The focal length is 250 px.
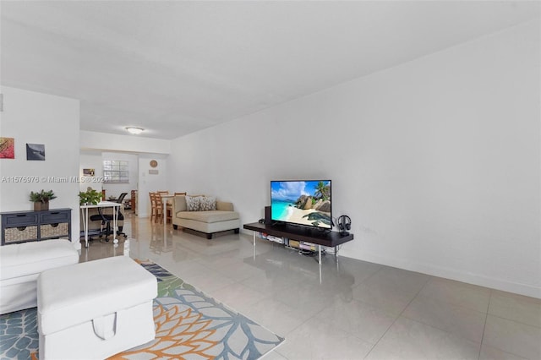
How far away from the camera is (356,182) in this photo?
3.77 metres

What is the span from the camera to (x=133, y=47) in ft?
9.14

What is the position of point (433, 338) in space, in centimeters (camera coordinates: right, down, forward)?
(124, 120, 188)

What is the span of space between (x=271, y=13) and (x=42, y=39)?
243 cm

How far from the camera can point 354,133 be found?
3.79m

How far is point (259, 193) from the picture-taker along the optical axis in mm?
5359

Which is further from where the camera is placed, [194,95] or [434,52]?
[194,95]

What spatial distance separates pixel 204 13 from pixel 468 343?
11.2 feet

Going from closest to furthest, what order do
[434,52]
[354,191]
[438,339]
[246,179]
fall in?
[438,339] < [434,52] < [354,191] < [246,179]

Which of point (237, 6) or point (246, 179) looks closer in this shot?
point (237, 6)

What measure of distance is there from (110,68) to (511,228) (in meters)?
5.09

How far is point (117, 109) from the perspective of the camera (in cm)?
504

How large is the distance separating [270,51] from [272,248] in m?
3.18

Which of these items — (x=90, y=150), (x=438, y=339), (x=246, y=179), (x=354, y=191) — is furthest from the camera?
(x=90, y=150)

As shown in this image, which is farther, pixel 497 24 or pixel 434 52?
pixel 434 52

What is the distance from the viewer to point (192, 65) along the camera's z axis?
3230 millimetres

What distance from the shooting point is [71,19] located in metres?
2.30

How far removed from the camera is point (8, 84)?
3.76m

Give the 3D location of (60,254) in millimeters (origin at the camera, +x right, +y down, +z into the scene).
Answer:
(-2060, 734, 2422)

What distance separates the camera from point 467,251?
2.82 m

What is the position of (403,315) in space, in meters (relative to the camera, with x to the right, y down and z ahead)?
(1.18, 1.20, 2.19)

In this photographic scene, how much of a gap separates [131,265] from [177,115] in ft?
13.8

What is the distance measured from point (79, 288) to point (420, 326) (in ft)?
8.53
